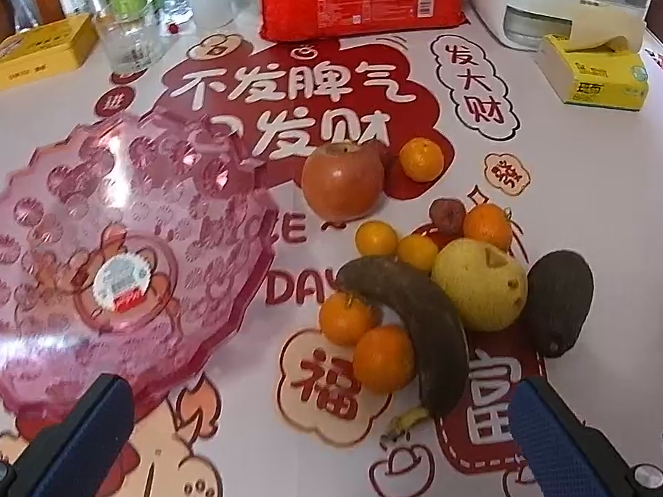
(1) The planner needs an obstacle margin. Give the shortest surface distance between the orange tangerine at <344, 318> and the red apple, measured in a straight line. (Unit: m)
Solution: Roughly 0.07 m
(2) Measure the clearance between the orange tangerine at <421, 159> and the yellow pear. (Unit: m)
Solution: Roughly 0.10 m
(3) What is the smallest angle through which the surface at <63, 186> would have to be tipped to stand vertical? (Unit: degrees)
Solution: Roughly 47 deg
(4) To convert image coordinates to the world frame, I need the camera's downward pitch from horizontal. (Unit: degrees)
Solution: Roughly 57 deg
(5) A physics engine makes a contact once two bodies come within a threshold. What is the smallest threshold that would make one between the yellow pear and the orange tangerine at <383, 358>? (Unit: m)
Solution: Roughly 0.04 m
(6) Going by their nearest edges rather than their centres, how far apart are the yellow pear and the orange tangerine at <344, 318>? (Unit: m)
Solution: Roughly 0.04 m
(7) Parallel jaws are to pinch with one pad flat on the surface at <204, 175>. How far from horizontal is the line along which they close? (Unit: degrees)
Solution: Roughly 43 deg
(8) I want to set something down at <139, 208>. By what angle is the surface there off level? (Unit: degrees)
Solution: Roughly 36 deg
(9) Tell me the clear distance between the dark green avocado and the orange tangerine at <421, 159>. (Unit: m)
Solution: Roughly 0.13 m
